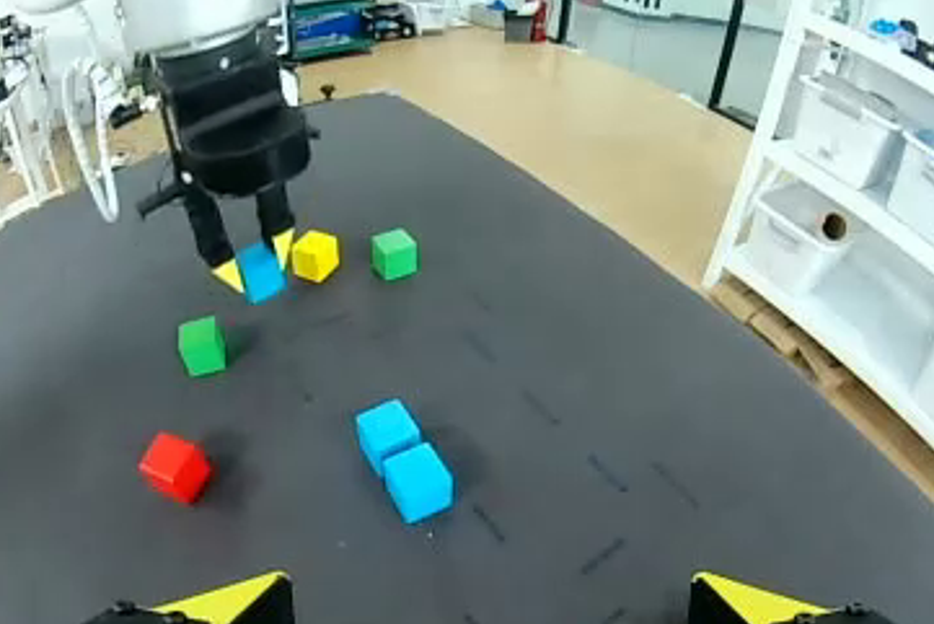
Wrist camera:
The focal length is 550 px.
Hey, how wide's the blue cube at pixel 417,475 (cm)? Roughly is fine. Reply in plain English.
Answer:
The blue cube at pixel 417,475 is roughly 3 centimetres across.
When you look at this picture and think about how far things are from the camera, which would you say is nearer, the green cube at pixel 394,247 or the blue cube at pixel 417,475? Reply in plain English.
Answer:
Of the two, the green cube at pixel 394,247 and the blue cube at pixel 417,475, the one nearest the camera is the blue cube.
